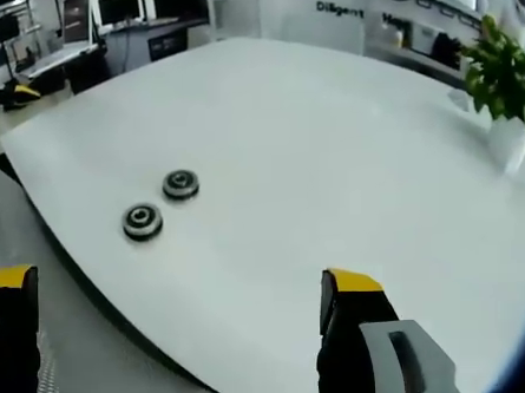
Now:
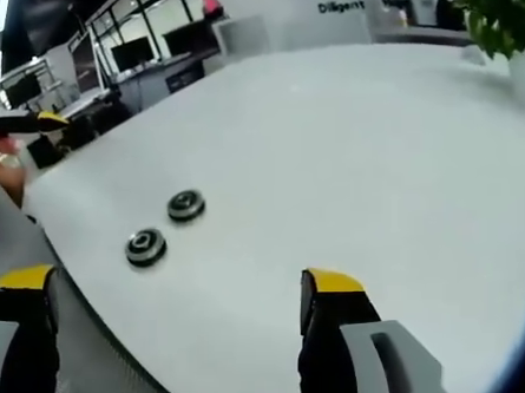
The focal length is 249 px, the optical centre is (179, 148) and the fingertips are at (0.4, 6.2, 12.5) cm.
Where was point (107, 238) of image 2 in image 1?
[97, 206]
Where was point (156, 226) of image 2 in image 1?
[151, 201]
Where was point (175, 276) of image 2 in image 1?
[172, 254]
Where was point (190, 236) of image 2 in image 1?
[186, 217]
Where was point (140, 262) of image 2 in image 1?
[137, 237]
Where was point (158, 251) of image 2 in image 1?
[155, 228]
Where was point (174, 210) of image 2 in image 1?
[170, 188]
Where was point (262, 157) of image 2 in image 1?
[254, 149]
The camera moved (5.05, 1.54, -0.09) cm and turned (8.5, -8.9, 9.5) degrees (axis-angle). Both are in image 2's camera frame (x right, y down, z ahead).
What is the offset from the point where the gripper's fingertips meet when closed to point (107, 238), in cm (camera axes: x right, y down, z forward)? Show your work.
Match in image 1: (97, 206)
Lens distortion: small
Corrected for the turn = (97, 206) rotated by (-8.5, 8.9, -9.5) degrees = (149, 254)
Parallax in x = 149 - 107 = 42 px
Pixels from centre = 149 - 179 = -30 px
Depth = (focal length * move right - pixels from centre * move ahead) / parallax = (249 * 5.05 - (-30) * (-0.09)) / 42 = (1257.45 - 2.7) / 42 = 1254.75 / 42 = 29.9 cm
Right of the camera ≈ -9.3 cm
Down from the camera ≈ 11.7 cm
From the fingertips = (right, down, depth) - fingertips = (-9.3, 11.7, 29.9) - (0.4, 6.2, 12.5) = (-9.7, 5.5, 17.4) cm
Between the fingers? no
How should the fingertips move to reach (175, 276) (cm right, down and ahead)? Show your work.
Match in image 1: (172, 254)
Lens distortion: noticeable, but triangulation still works here
Corrected for the turn = (172, 254) rotated by (-8.5, 8.9, -9.5) degrees = (234, 299)
Parallax in x = 234 - 175 = 59 px
Pixels from centre = 234 - 179 = 55 px
Depth = (focal length * move right - pixels from centre * move ahead) / parallax = (249 * 5.05 - 55 * (-0.09)) / 59 = (1257.45 - (-4.95)) / 59 = 1262.4 / 59 = 21.4 cm
Right of the camera ≈ -0.4 cm
Down from the camera ≈ 12.1 cm
From the fingertips = (right, down, depth) - fingertips = (-0.4, 12.1, 21.4) - (0.4, 6.2, 12.5) = (-0.8, 5.9, 8.9) cm
Between the fingers? no
